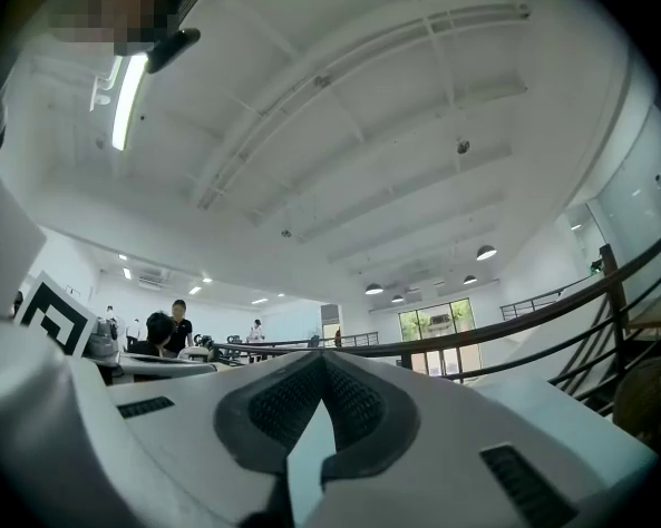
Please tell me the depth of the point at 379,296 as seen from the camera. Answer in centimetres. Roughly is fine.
That's 758 centimetres.
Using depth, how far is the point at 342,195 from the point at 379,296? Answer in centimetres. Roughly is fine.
About 545 centimetres, straight-line.
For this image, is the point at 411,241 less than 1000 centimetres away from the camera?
yes
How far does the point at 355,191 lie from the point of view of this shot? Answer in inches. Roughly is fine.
Somewhere near 135 inches.
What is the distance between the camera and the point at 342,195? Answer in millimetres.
About 3500 millimetres.
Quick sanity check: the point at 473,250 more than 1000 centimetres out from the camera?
no
